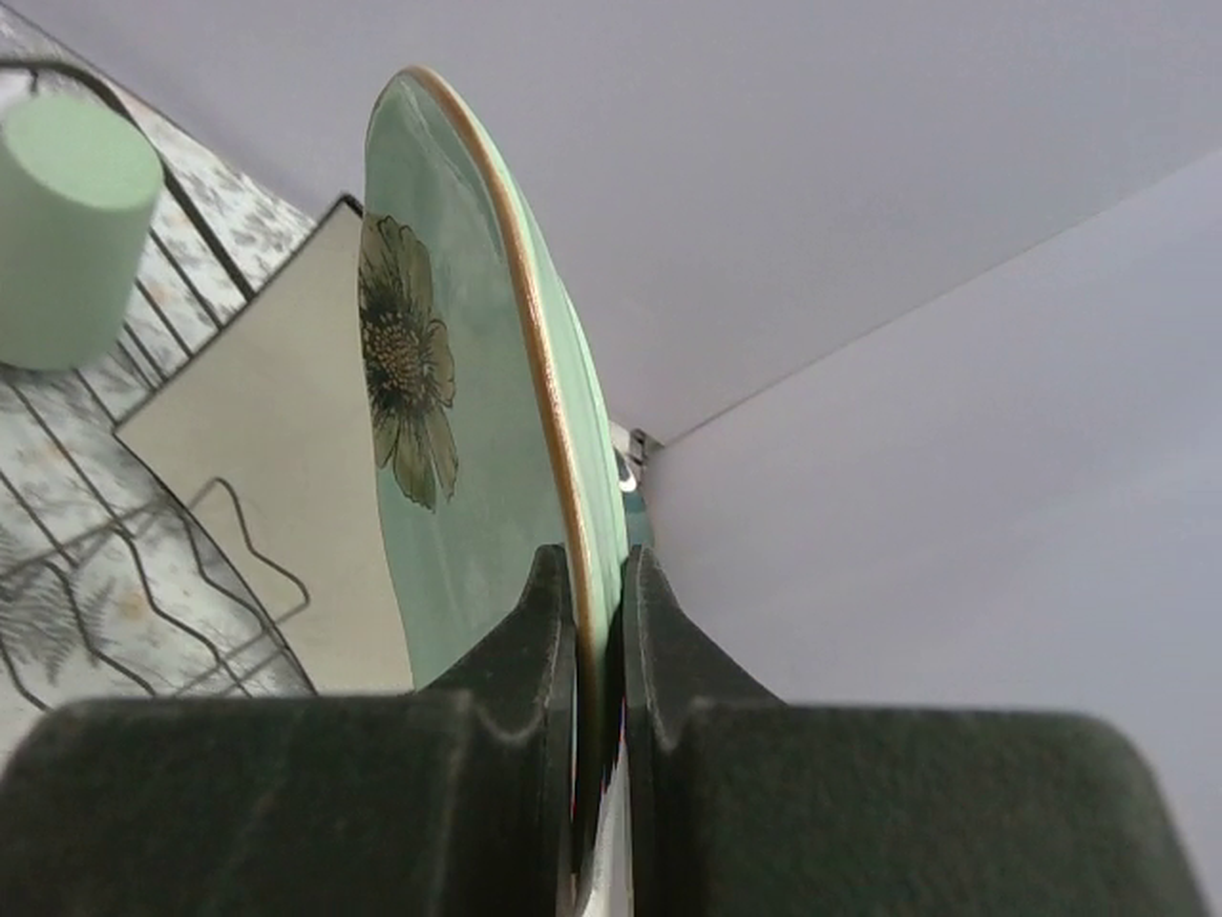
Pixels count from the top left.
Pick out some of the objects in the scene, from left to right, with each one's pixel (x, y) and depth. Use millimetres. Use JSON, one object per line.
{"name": "light green cup", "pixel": [81, 184], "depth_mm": 322}
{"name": "black wire dish rack", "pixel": [111, 585], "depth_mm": 406}
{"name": "beige square board", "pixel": [273, 405], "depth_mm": 386}

